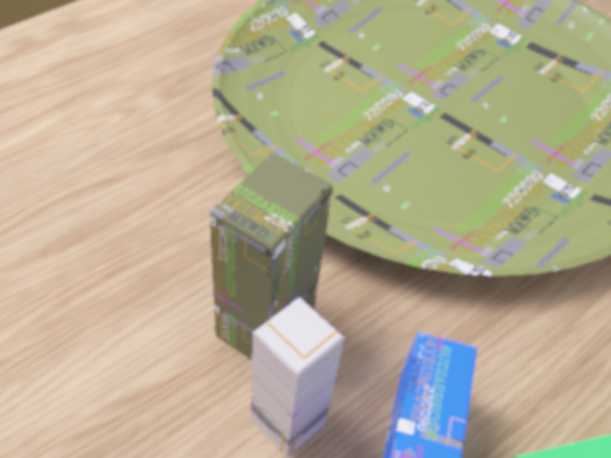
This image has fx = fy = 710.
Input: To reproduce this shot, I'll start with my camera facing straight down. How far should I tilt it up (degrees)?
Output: approx. 40 degrees
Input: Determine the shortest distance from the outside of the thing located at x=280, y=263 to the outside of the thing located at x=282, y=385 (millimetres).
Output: approx. 13 mm
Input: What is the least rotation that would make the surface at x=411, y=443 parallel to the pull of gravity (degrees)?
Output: approx. 90 degrees
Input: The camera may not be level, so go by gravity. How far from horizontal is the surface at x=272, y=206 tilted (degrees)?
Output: approx. 0 degrees
